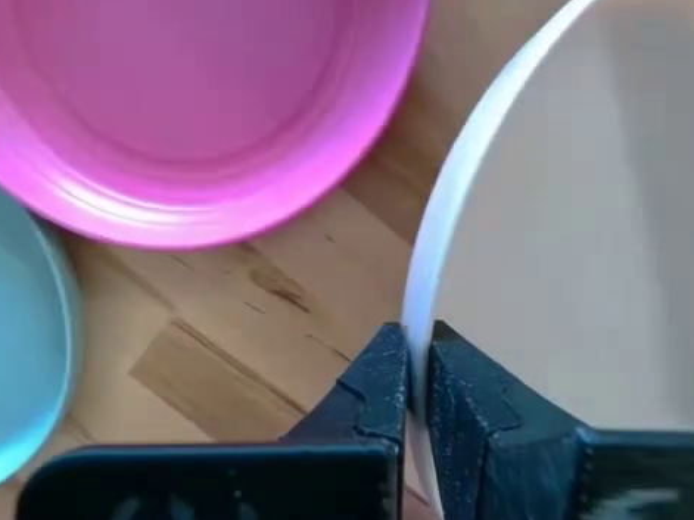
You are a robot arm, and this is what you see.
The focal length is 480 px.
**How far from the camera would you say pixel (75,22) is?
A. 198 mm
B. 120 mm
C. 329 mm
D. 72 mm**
A

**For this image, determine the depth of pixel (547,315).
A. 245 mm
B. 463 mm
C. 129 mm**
C

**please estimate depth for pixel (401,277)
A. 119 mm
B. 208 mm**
B

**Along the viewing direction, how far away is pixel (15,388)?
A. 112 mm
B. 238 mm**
B

